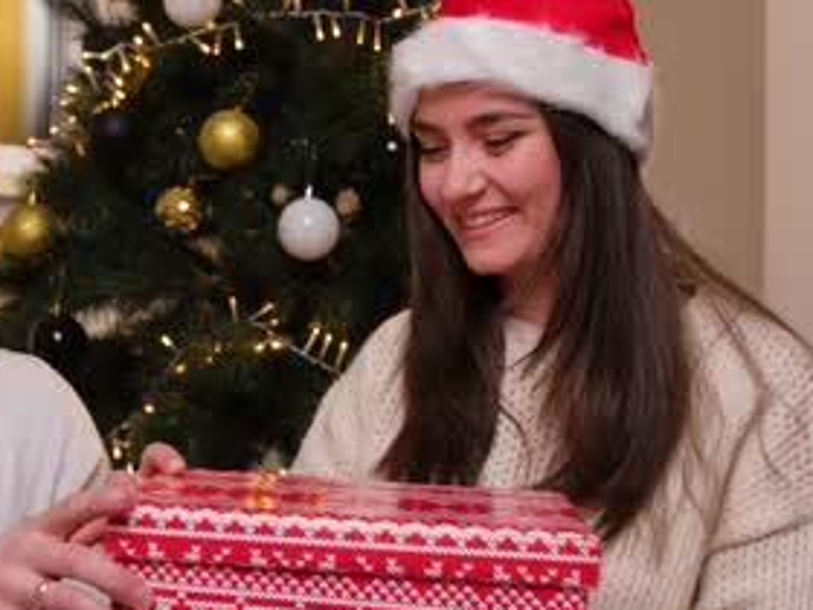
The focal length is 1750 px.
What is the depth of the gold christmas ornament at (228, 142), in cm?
218.4
